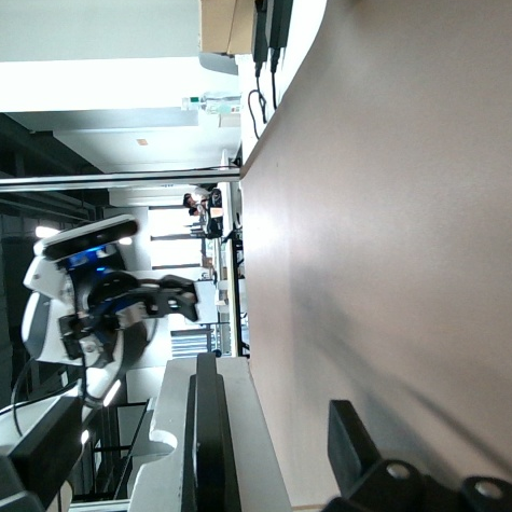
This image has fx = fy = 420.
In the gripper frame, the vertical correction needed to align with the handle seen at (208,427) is 4 cm down.
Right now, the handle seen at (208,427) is 6 cm from the gripper tips.
